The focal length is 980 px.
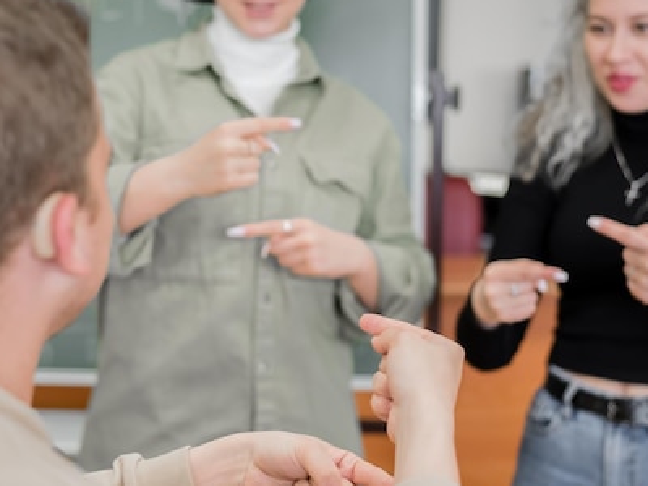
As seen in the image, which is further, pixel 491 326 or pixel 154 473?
pixel 491 326

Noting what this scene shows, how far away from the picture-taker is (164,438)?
138 centimetres

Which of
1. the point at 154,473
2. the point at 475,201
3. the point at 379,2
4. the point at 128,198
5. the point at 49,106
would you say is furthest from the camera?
the point at 475,201

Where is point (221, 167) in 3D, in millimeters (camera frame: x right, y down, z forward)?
(-129, -94, 1226)

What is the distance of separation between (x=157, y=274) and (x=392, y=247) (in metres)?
0.36

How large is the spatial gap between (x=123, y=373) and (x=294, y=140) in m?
0.42

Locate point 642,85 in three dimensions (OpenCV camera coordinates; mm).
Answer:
(448, -222, 1377)

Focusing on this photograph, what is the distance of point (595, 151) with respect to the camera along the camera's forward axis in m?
1.43

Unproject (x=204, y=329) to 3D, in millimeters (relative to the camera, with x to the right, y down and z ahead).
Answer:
(-168, 122, 1381)

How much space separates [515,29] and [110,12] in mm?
959

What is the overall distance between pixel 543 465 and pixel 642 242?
344 mm

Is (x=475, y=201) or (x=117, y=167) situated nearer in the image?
(x=117, y=167)

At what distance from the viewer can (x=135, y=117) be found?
1404 millimetres

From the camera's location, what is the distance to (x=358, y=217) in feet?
4.93

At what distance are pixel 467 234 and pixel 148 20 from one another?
0.86m

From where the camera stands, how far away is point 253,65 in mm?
1472

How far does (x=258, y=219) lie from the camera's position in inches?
55.3

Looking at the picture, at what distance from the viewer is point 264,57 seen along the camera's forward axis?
1470 mm

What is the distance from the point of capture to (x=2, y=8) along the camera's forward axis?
23.7 inches

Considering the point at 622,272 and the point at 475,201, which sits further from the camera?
the point at 475,201

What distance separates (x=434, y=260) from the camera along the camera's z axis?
1929mm

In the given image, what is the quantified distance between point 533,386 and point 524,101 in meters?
0.66

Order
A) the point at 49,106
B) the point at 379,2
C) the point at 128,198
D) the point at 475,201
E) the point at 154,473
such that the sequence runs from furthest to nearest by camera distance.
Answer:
1. the point at 475,201
2. the point at 379,2
3. the point at 128,198
4. the point at 154,473
5. the point at 49,106
